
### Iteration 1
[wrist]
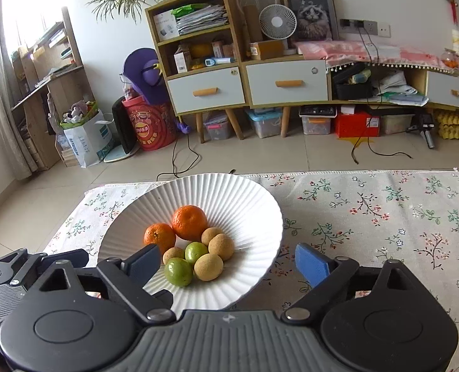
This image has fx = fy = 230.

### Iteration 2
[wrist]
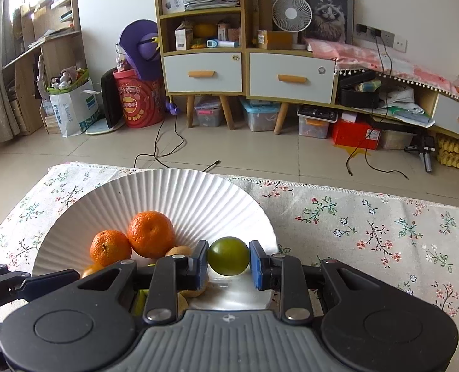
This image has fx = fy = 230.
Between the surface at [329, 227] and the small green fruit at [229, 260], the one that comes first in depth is the small green fruit at [229, 260].
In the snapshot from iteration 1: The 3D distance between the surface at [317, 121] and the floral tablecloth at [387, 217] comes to 0.922 m.
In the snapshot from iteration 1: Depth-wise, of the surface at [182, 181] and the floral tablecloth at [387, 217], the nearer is the floral tablecloth at [387, 217].
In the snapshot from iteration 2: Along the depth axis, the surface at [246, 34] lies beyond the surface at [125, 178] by 0.577 m.
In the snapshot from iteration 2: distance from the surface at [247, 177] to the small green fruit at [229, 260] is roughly 0.167 m
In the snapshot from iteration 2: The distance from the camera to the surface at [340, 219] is 0.231 m.
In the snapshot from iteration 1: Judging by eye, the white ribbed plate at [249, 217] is 0.258 m from the camera.
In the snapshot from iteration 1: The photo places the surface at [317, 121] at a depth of 1.062 m.
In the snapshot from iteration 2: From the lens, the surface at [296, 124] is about 1.111 m away.
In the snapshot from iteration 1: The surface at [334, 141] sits 1.034 m from the camera.
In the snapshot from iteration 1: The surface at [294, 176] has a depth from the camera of 0.335 m.
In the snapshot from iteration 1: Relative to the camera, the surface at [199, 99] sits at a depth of 1.076 m.
